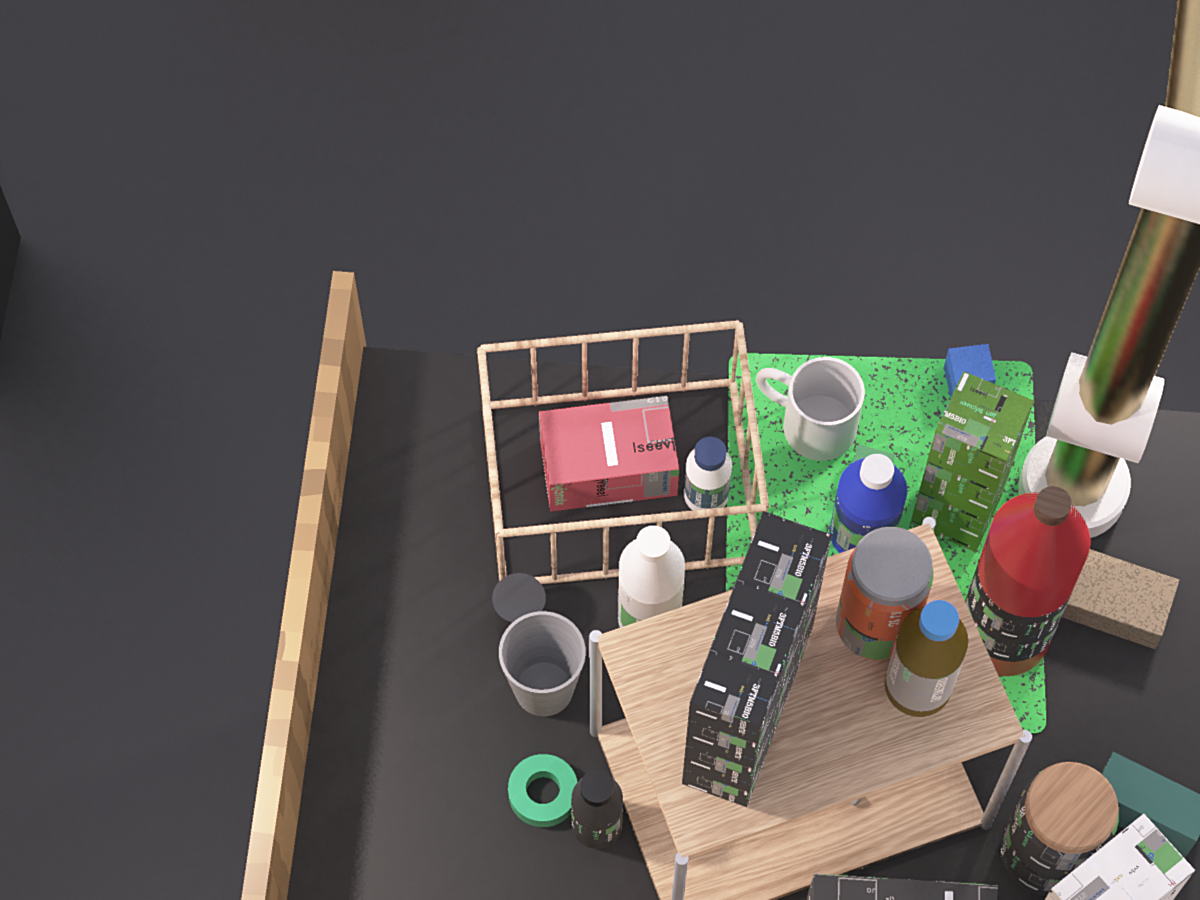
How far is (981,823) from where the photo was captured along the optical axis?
97.25 inches

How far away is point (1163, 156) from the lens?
2054mm

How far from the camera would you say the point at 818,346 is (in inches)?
146.84

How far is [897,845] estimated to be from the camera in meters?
2.460

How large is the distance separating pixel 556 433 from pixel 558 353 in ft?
3.798

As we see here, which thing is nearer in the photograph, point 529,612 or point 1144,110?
point 529,612

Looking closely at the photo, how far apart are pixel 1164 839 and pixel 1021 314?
1545mm

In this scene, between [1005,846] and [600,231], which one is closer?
[1005,846]

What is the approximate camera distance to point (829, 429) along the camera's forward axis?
2.567m

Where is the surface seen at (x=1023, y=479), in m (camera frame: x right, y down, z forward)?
(0.408, 0.028, 2.589)

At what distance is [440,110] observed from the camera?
3889 mm

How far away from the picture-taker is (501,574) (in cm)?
254.4

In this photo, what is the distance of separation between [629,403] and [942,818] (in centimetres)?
49.3

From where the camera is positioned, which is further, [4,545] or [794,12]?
[794,12]

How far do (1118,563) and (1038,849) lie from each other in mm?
335

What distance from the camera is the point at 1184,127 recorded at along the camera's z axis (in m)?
2.059

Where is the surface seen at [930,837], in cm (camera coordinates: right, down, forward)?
(30.3, 35.6, 246.4)

